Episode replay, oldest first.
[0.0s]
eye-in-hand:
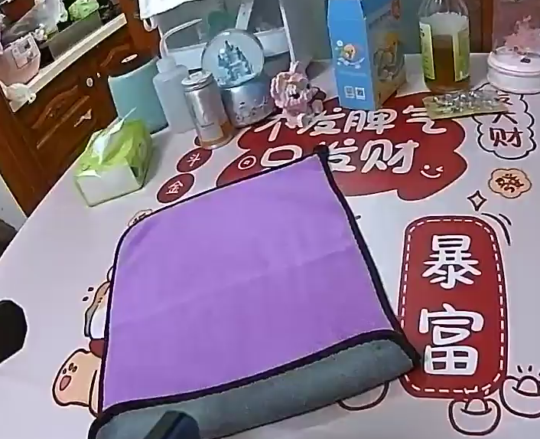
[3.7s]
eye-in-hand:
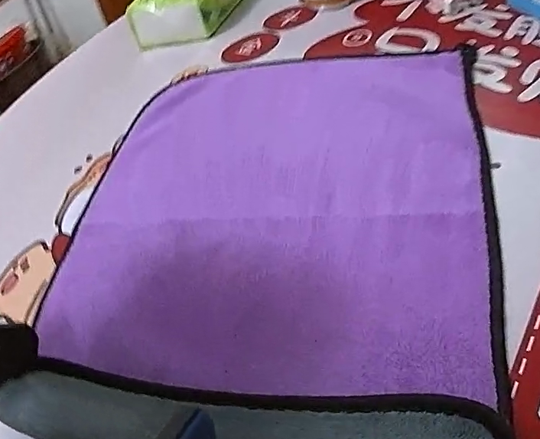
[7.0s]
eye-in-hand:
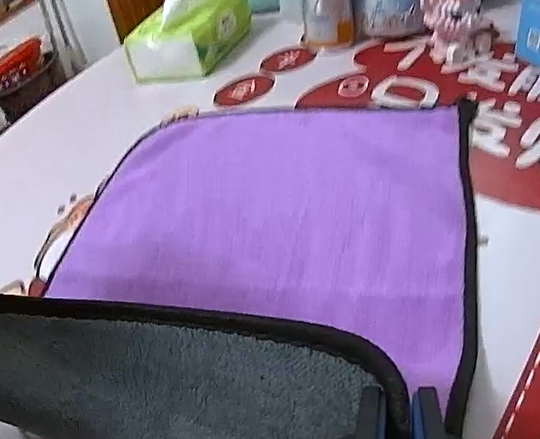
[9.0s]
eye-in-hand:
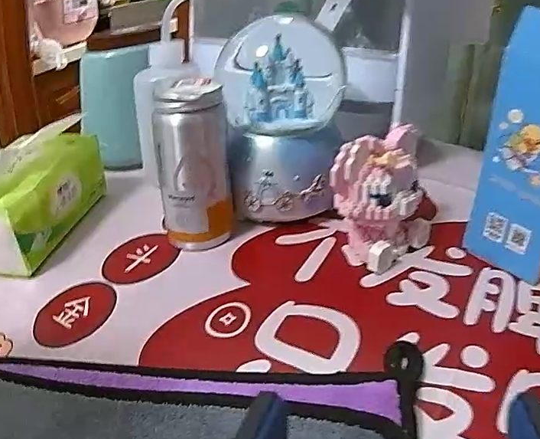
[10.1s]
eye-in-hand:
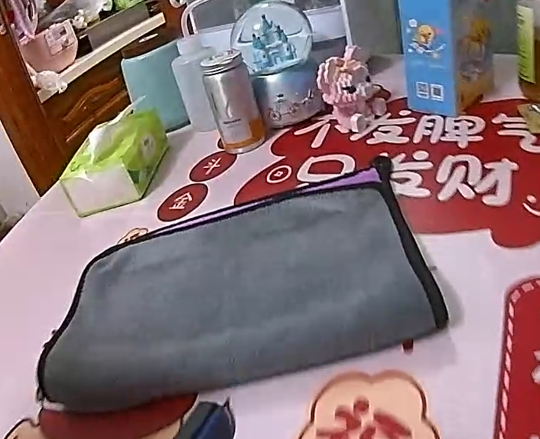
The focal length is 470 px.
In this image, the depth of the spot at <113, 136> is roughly 53.1 centimeters.
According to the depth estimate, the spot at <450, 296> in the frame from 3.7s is 22.6 centimeters from the camera.
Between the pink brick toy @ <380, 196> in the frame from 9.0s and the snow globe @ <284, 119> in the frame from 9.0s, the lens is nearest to the pink brick toy.
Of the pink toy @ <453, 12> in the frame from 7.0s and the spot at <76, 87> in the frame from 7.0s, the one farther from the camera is the spot at <76, 87> in the frame from 7.0s.
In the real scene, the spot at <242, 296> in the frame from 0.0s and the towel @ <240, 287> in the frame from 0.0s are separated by 1.3 centimeters, point to point.
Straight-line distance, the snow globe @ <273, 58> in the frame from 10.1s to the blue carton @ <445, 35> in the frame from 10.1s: 20.4 centimeters.
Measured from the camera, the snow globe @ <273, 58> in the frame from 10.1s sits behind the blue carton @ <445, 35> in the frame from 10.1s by 10.9 centimeters.
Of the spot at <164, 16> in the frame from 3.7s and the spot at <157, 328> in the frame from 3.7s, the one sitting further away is the spot at <164, 16> in the frame from 3.7s.
